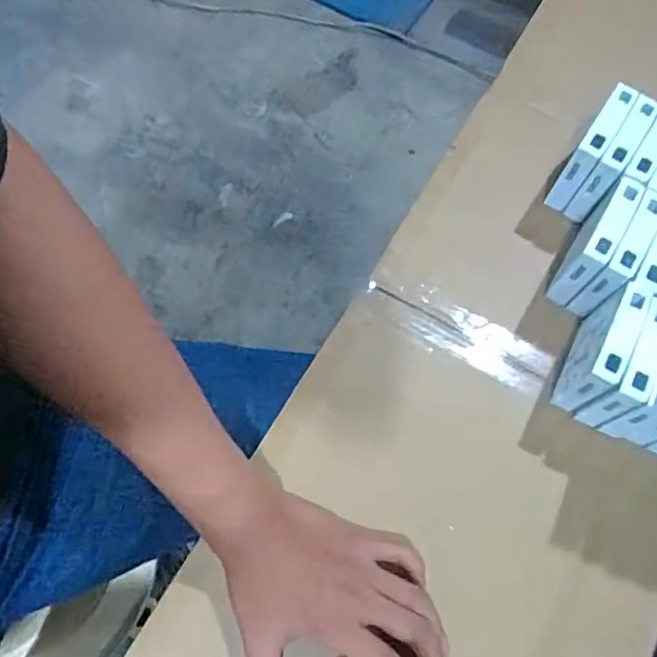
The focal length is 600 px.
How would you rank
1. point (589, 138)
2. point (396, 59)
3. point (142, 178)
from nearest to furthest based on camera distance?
point (589, 138)
point (142, 178)
point (396, 59)

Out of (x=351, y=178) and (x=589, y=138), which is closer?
(x=589, y=138)

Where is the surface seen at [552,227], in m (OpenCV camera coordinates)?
(0.217, -0.098, 0.578)

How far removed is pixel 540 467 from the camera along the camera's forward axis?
0.491 m

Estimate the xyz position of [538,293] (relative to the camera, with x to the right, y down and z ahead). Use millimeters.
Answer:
(200, -33, 568)

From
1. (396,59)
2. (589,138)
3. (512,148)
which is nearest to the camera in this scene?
(589,138)

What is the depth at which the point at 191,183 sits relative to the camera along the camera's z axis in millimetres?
1476

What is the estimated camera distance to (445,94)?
1.598 meters

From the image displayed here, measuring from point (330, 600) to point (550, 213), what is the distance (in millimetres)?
409

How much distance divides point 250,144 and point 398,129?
0.383 m

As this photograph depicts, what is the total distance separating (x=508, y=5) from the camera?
160.3 centimetres

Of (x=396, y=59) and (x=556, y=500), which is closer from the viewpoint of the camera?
(x=556, y=500)

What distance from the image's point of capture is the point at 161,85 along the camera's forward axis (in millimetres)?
1557

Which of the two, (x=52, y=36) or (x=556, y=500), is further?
(x=52, y=36)

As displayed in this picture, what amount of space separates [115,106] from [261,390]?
1230 mm

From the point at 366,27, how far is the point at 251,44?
0.319m

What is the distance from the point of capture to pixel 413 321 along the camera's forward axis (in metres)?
0.535

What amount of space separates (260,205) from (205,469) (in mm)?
1143

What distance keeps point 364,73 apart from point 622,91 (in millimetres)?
1215

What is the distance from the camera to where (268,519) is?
1.389ft

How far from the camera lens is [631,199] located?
0.495 m

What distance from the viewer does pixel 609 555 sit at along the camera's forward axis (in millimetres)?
483

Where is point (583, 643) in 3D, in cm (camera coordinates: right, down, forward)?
(19.3, 23.8, 44.4)
